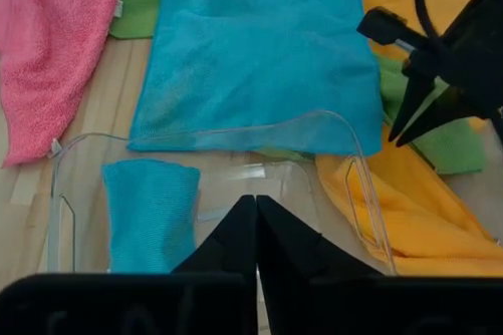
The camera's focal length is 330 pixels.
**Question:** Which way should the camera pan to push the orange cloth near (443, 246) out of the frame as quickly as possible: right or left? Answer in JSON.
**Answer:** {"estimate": "left"}

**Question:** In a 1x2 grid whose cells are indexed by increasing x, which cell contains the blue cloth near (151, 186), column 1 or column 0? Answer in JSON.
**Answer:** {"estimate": "column 0"}

